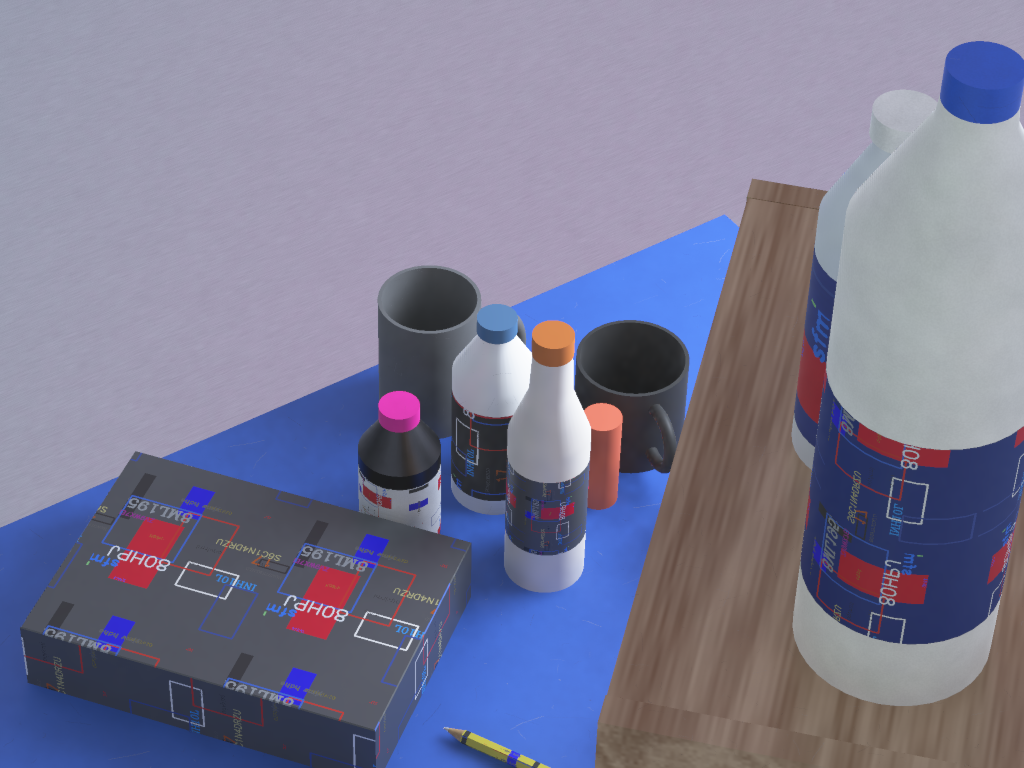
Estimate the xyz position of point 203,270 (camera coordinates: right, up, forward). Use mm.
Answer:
(-367, 135, 3383)

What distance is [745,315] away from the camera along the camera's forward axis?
141.8 cm

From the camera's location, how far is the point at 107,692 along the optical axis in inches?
79.24

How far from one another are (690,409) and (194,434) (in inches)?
73.40

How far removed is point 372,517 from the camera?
2.084 meters

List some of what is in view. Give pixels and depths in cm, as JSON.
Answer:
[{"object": "mug", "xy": [426, 336], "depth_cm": 215.7}, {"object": "box", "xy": [249, 615], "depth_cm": 201.1}]

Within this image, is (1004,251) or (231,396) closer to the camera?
(1004,251)

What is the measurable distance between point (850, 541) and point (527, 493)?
2.882 ft

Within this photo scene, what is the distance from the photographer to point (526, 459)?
2.027m

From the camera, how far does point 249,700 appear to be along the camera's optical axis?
1.962 meters

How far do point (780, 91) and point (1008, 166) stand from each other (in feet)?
8.604

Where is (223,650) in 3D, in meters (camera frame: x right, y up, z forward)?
(-0.201, -0.186, 1.986)

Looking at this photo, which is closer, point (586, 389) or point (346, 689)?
point (346, 689)

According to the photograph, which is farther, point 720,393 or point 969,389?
point 720,393

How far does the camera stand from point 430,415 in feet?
7.262

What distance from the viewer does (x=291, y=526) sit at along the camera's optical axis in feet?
6.809

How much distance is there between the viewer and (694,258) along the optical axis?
2.399 metres

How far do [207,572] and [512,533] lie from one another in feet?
0.740
